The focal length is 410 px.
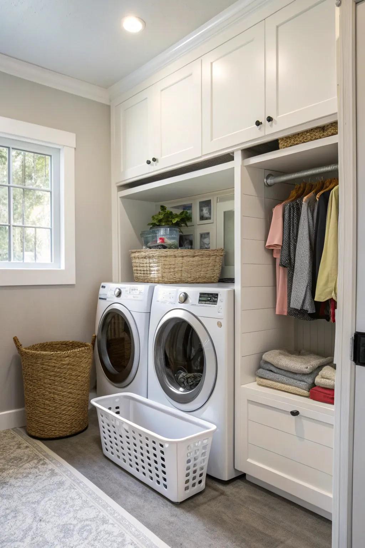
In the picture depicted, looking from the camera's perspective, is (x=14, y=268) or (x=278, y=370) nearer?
(x=278, y=370)

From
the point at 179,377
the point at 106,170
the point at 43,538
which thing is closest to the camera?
the point at 43,538

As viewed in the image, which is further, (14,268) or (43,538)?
(14,268)

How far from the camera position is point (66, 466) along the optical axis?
2201 mm

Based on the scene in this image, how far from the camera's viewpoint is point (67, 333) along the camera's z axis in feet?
9.87

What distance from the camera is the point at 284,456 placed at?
1914 mm

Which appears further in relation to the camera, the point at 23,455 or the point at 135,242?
the point at 135,242

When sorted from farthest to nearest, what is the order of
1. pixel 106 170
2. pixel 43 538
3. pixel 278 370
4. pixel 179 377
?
pixel 106 170, pixel 179 377, pixel 278 370, pixel 43 538

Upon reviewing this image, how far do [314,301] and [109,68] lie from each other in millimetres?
2081

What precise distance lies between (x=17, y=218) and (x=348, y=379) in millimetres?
2467

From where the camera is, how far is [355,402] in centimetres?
110

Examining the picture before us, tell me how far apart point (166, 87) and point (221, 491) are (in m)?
2.35

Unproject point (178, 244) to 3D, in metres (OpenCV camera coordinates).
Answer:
(-0.03, -0.21, 2.88)

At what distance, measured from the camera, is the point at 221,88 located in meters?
2.23

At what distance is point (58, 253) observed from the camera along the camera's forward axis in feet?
9.91

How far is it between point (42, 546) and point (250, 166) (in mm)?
1936

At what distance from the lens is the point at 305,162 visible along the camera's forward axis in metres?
2.10

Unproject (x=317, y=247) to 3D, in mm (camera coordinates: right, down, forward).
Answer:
(636, -127, 1934)

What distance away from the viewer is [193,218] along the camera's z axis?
10.2ft

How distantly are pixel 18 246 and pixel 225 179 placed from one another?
4.92 feet

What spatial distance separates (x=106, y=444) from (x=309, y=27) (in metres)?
2.33

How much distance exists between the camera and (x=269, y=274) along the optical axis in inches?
89.4

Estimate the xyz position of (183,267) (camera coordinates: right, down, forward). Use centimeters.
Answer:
(1, -4, 257)
